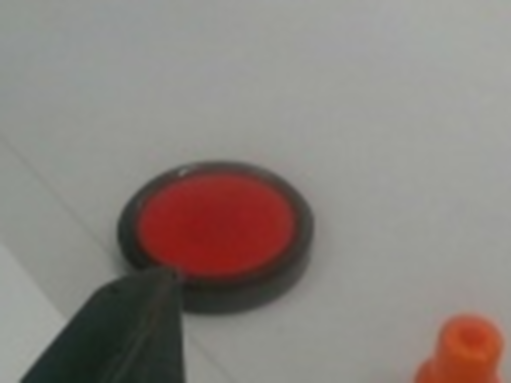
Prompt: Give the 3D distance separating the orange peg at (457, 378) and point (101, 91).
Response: roughly 22.8 cm

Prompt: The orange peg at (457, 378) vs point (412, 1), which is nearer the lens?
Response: the orange peg at (457, 378)

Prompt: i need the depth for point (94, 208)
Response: About 29.8 cm from the camera.

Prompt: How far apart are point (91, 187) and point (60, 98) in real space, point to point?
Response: Close to 6.8 cm.

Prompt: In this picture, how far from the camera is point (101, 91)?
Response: Around 36.2 cm.

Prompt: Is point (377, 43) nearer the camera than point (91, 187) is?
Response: no

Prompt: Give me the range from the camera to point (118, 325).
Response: The depth is 8.5 cm.

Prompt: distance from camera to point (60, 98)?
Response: Estimated at 35.7 cm.

